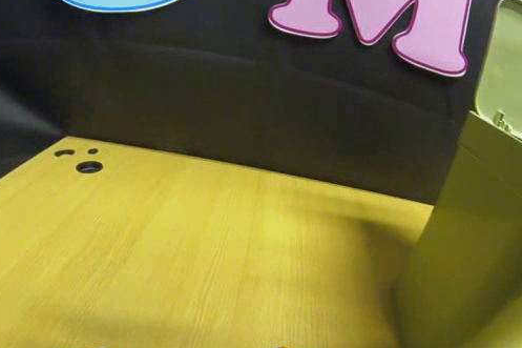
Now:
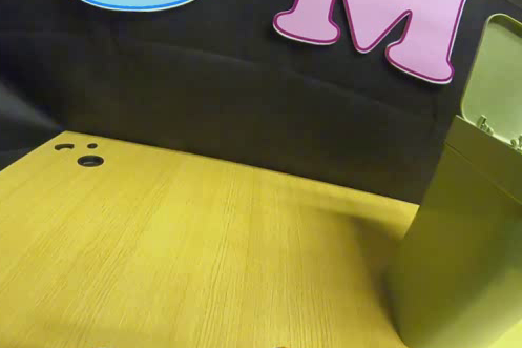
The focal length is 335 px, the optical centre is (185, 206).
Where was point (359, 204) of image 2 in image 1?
[370, 207]
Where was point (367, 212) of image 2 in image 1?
[378, 216]
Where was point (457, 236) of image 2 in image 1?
[470, 244]
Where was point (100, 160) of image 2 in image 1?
[99, 165]
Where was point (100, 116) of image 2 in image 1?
[101, 121]
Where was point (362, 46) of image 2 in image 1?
[367, 39]
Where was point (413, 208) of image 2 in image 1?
[427, 210]
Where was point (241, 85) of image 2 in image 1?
[240, 84]
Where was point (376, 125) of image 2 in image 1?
[386, 122]
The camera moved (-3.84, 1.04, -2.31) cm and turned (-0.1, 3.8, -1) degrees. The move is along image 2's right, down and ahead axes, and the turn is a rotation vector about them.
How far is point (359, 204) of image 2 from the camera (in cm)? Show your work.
Same point in image 1: (370, 207)
Lens distortion: too large to triangulate
Estimated depth ~ 68.0 cm
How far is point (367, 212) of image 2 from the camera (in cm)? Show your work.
Same point in image 1: (378, 216)
Lens distortion: too large to triangulate
Estimated depth ~ 65.3 cm
